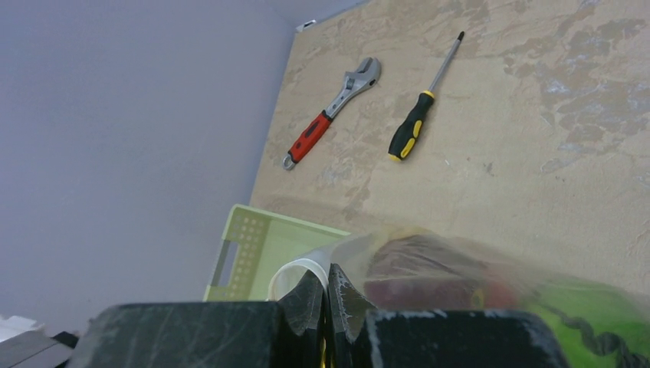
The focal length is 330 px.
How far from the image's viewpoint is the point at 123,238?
0.566 meters

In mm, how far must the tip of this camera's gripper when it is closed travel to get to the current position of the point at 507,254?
277

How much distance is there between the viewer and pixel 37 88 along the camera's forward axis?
48.0 cm

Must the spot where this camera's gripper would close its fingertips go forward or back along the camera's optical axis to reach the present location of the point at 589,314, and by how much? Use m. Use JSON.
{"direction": "forward", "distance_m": 0.135}

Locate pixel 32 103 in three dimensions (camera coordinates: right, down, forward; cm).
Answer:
(-43.3, -12.2, 47.7)

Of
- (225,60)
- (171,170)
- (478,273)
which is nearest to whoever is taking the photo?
(478,273)

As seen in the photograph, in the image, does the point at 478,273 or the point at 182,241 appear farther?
the point at 182,241

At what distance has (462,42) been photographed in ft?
1.501

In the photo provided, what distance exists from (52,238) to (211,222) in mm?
254

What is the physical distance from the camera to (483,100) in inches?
16.28

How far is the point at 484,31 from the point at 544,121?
16.0 cm

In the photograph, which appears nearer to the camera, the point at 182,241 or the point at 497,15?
the point at 497,15

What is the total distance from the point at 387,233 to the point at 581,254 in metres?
0.203

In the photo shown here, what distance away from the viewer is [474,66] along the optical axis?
435 mm

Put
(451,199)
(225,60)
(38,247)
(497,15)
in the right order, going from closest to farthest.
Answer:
1. (451,199)
2. (497,15)
3. (38,247)
4. (225,60)

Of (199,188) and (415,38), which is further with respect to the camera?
(199,188)

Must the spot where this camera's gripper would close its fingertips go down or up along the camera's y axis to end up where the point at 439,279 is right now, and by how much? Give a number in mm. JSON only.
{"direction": "down", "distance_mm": 56}

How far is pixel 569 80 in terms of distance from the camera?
35.3cm

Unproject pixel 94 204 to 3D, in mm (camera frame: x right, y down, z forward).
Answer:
(-384, 26, 535)

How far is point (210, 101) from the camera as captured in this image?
0.662 metres

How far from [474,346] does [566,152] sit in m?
0.384

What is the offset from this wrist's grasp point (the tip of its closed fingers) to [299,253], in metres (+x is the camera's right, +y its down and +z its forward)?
(-0.050, 0.073, 0.412)

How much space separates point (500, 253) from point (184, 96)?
0.586 meters

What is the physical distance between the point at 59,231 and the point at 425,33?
0.639 m

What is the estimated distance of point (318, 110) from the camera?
63.5cm

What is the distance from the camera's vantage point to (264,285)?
0.595 metres

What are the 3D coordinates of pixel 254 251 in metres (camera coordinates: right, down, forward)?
(-0.140, 0.117, 0.612)
